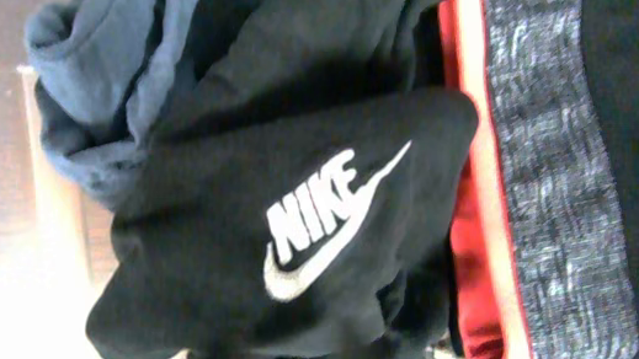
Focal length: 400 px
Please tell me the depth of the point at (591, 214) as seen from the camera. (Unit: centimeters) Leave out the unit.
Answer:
14.0
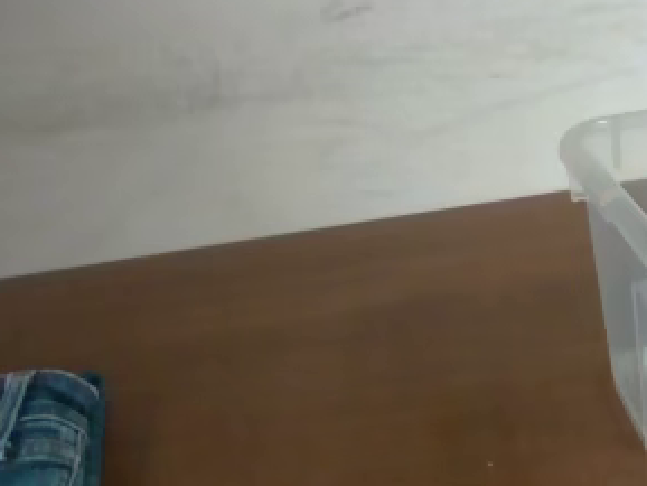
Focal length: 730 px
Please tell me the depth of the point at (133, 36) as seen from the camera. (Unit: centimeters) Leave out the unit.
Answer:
61.1
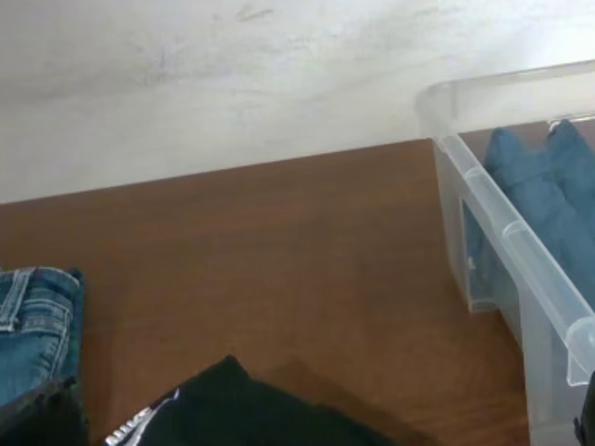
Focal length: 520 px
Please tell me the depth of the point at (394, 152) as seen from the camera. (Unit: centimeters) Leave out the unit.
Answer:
59.7
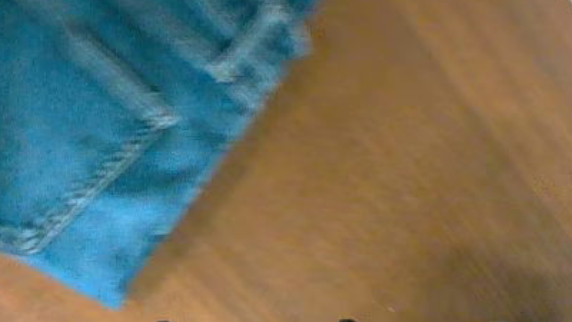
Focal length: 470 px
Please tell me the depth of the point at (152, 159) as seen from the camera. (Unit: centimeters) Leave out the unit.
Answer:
29.7
